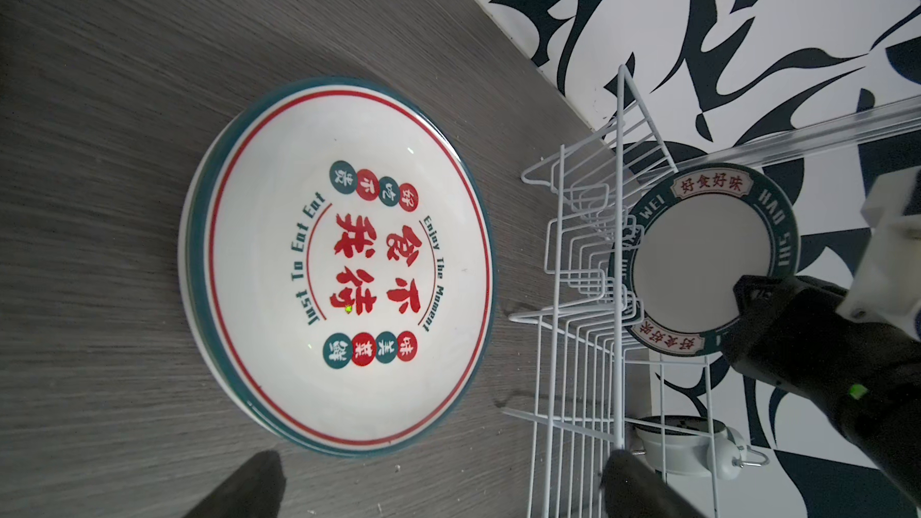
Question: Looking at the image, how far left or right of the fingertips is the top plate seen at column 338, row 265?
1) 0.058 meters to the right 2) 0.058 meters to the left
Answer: 2) 0.058 meters to the left

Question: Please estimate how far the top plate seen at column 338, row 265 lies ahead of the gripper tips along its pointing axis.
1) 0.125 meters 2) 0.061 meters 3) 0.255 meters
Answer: 1) 0.125 meters

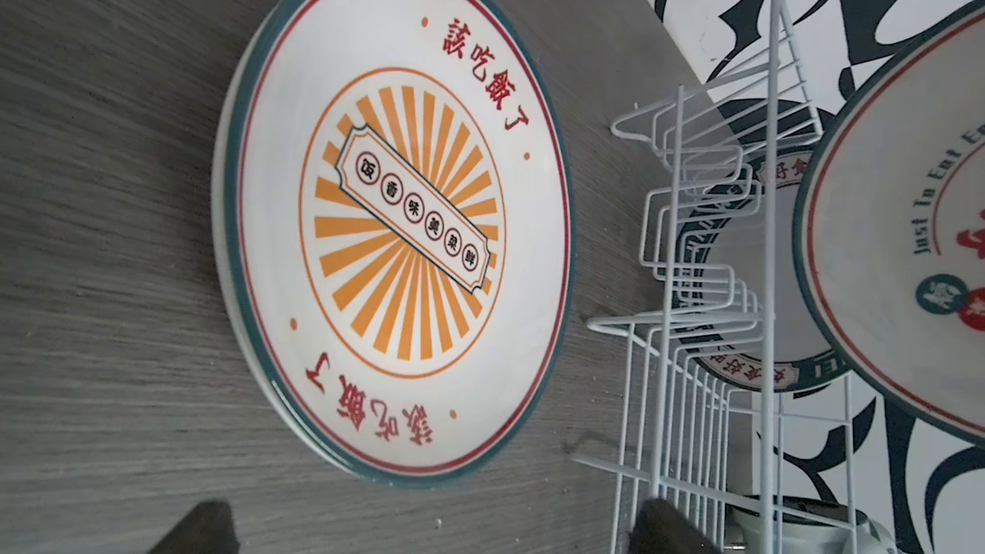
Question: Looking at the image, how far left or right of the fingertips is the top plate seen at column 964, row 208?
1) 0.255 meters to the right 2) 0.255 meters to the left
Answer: 1) 0.255 meters to the right

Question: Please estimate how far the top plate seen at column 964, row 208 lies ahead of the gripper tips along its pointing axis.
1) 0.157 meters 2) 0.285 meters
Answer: 1) 0.157 meters

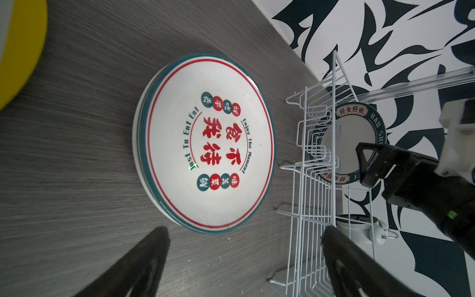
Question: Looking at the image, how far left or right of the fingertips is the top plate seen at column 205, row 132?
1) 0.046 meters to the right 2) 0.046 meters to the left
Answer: 2) 0.046 meters to the left

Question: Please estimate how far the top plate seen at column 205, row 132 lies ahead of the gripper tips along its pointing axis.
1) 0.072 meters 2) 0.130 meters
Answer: 2) 0.130 meters

